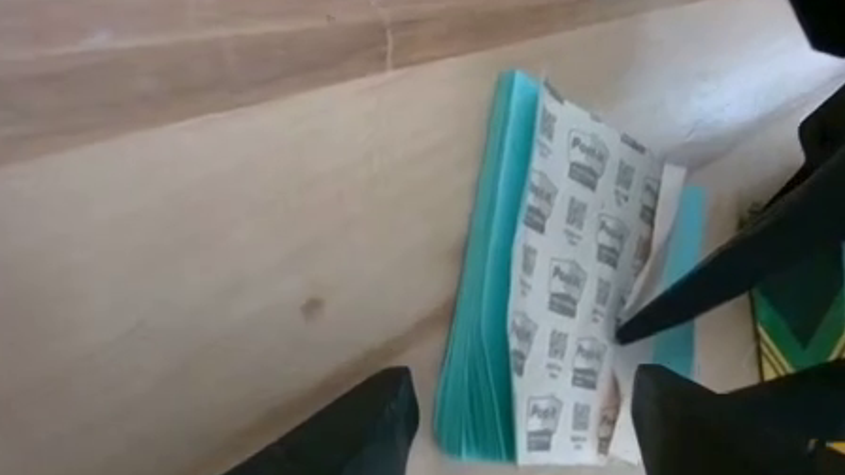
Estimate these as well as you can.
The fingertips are 0.8 inches off the work surface.
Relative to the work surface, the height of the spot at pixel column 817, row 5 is 1.3 inches.
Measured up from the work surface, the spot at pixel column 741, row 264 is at 1.3 inches.
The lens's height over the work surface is 3.8 inches.
